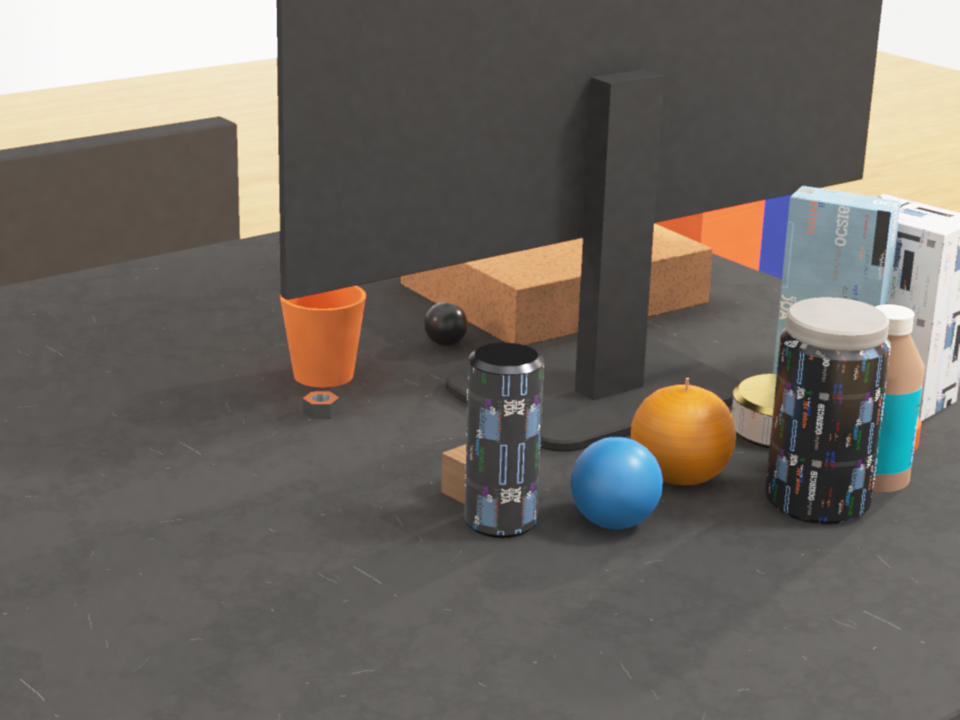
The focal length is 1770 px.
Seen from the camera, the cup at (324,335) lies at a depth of 1.49 m.
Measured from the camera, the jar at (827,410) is 1.27 m away.
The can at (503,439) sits 1.24 m from the camera.
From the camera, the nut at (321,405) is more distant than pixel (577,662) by 0.33 m.
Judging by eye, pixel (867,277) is 1.44 m from the camera.
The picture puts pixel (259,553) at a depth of 1.25 m.
